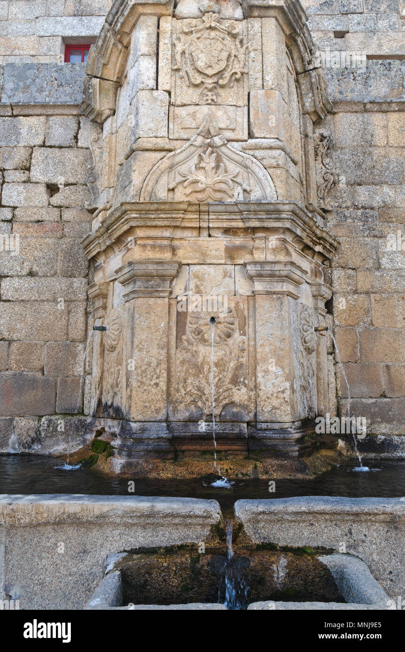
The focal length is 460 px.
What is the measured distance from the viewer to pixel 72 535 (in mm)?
2643

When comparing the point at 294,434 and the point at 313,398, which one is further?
the point at 313,398

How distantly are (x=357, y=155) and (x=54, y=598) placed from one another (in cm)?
557

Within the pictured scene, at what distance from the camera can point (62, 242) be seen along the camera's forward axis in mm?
5648

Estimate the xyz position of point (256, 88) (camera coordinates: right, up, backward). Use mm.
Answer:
(534, 2350, -4559)

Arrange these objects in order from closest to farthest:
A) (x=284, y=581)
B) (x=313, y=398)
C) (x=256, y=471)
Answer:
(x=284, y=581)
(x=256, y=471)
(x=313, y=398)

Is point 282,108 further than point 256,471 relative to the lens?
Yes

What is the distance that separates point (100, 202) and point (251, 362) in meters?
2.77

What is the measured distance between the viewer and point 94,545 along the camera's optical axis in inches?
103

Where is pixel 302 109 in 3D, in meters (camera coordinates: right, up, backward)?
(1.17, 2.54, -5.41)

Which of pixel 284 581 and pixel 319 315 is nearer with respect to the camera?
pixel 284 581

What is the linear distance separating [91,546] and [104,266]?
122 inches

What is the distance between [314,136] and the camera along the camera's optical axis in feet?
18.6

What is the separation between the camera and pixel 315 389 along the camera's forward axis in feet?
15.5

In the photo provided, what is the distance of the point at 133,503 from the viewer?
2.65 meters

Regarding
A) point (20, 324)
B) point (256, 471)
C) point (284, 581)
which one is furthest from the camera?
point (20, 324)

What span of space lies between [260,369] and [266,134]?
229cm

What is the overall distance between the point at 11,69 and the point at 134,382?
4.78 metres

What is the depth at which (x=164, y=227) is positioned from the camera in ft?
13.6

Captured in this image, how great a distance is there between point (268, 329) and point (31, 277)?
3.11 metres

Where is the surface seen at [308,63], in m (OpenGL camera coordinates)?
(1.21, 3.00, -5.25)

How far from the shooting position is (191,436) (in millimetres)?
3881

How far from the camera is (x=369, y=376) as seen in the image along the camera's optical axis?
5.27 metres
